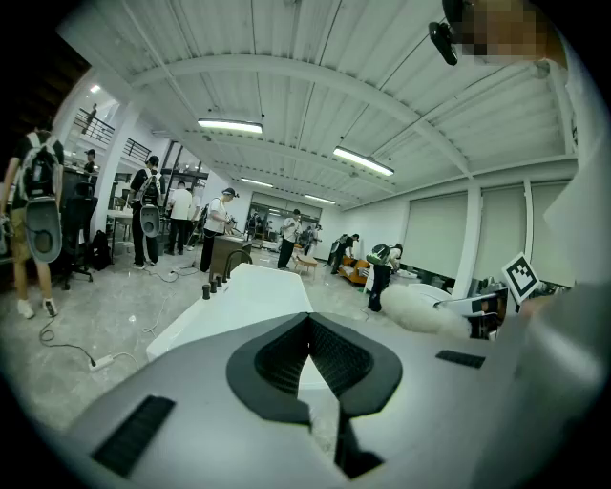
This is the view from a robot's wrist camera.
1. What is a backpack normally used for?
It is used for carrying things on a person's back.
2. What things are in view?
In view are people, backpacks, ceiling lights, a black chair, a power strip with a cable, window blinds, a black-and-white square marker and a gripper.
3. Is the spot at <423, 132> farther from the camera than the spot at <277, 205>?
No.
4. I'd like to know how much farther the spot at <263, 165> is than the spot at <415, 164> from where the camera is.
6ft.
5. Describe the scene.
A wide fisheye view shows a large bright workshop-like room with a white ribbed ceiling and a pale shiny floor. Many people, several wearing backpacks and caps, stand or bend at work around the room. A dark gripper is in the foreground.
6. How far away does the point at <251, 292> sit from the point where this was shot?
3ft.
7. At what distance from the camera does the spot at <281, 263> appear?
13ft.
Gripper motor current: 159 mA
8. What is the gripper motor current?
159 mA
